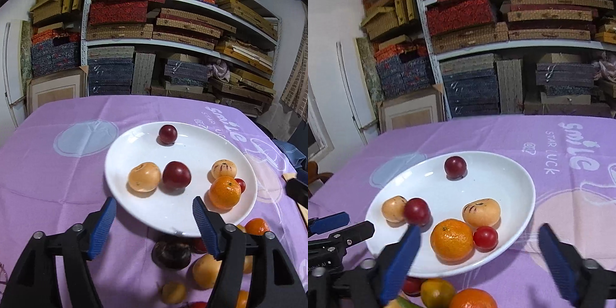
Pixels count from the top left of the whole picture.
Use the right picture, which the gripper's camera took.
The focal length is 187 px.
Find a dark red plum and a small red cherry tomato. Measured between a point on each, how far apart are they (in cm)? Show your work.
Dark red plum: at (417, 211), depth ~ 24.1 cm
Small red cherry tomato: at (485, 237), depth ~ 19.5 cm
Gap across the image ~ 9.3 cm
Depth gap = 24.1 - 19.5 = 4.6 cm
Total distance = sqrt(gap across the image**2 + depth gap**2) = sqrt(9.3**2 + 4.6**2) = 10.4 cm
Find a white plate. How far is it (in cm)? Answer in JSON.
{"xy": [512, 191], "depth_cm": 27.7}
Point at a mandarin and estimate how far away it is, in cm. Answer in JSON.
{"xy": [452, 241], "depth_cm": 18.5}
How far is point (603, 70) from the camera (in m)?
0.92
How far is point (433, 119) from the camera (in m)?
1.30
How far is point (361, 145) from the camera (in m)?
1.35
